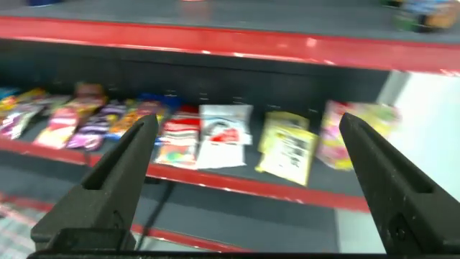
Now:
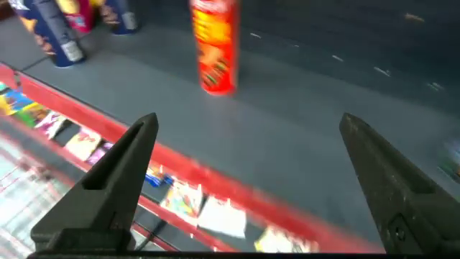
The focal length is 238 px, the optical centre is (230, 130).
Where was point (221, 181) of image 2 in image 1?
[223, 31]
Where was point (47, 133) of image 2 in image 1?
[10, 133]
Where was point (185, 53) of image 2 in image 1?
out of view
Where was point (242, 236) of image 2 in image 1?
[243, 164]
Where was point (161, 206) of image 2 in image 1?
[156, 162]
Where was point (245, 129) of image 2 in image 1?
[230, 10]
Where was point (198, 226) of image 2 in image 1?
[198, 169]
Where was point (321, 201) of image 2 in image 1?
[306, 26]
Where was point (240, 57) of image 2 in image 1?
out of view
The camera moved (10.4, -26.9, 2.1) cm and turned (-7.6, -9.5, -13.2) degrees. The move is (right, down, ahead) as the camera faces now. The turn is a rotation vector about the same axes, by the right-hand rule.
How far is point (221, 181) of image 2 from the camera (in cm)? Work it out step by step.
In image 1: (223, 31)
Lens distortion: small
Without the rotation = (223, 31) rotated by (7.6, 9.5, 13.2) degrees = (292, -5)
Parallax in y = -5 − 181 = -186 px
Pixels from centre = -5 − 130 = -135 px
Depth = (focal length × move down − pixels from centre × move ahead) ÷ parallax = (238 × (-26.9) − (-135) × 2.1) ÷ (-186) = (-6402.2 − (-283.5)) ÷ (-186) = -6118.7 ÷ (-186) = 32.9 cm
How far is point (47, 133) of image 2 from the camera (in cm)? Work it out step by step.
In image 1: (10, 133)
Lens distortion: small
Without the rotation = (10, 133) rotated by (7.6, 9.5, 13.2) degrees = (78, 62)
Parallax in y = 62 − 133 = -71 px
Pixels from centre = 62 − 130 = -68 px
Depth = (focal length × move down − pixels from centre × move ahead) ÷ parallax = (238 × (-26.9) − (-68) × 2.1) ÷ (-71) = (-6402.2 − (-142.8)) ÷ (-71) = -6259.4 ÷ (-71) = 88.2 cm
